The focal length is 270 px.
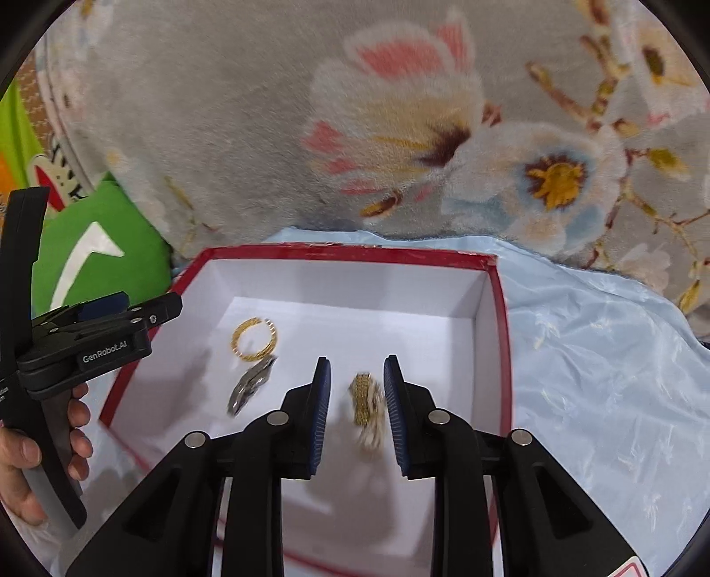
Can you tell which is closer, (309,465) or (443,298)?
(309,465)

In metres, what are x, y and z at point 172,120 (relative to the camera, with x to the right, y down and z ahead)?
(-0.221, -0.213, 0.223)

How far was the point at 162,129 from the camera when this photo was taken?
23.2 centimetres

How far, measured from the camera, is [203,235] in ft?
1.29

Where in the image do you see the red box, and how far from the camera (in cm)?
(500, 337), 17.4 cm

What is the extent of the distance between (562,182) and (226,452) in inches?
12.54

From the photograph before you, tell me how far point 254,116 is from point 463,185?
227 mm

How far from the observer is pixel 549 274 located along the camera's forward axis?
245 mm

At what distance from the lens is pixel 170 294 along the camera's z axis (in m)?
0.16

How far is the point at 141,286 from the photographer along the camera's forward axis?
374 millimetres

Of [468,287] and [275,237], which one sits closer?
[468,287]

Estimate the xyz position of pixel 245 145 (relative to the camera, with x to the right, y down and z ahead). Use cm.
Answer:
(-12.4, -17.1, 25.5)

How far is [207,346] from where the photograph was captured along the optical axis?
0.31 m

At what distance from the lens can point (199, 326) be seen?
30.1 centimetres

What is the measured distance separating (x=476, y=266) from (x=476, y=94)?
15.2 centimetres

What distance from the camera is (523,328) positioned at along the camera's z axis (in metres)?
0.25

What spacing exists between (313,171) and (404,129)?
110 mm

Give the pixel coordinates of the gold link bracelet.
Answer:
[362,397]

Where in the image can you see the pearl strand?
(374, 428)

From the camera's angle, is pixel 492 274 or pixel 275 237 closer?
pixel 492 274
